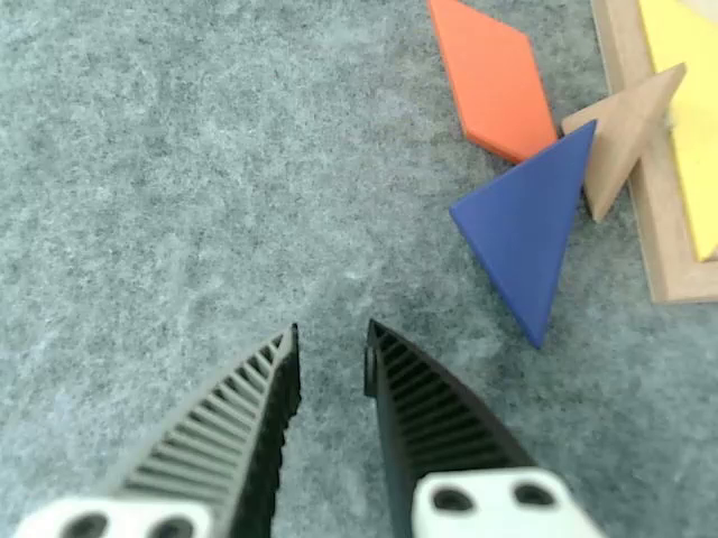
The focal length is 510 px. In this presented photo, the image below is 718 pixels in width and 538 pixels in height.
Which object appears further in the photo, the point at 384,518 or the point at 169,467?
the point at 384,518

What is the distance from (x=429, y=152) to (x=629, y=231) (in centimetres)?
6.6

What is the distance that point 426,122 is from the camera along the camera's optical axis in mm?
165

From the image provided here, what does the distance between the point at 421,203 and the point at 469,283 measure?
29mm

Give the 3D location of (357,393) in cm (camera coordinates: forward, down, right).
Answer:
(14.7, 3.7, 0.0)

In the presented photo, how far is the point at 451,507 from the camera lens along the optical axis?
75mm

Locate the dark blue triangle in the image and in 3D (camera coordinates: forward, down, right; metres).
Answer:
(527, 224), at (0.143, -0.012, 0.048)

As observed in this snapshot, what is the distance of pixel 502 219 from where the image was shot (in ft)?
0.47

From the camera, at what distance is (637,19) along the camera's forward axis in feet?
0.53

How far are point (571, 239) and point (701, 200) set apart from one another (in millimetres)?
37

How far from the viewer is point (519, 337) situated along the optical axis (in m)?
0.15

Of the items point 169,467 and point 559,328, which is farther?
point 559,328

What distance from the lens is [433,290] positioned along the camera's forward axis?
6.03 inches

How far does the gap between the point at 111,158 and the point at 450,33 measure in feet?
0.38

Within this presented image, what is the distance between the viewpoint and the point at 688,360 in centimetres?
14.6

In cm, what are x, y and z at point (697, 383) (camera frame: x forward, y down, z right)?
(14.4, 3.3, 9.7)

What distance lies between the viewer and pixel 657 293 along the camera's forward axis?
14.8 centimetres

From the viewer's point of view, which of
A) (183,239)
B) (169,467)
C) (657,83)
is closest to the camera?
(169,467)
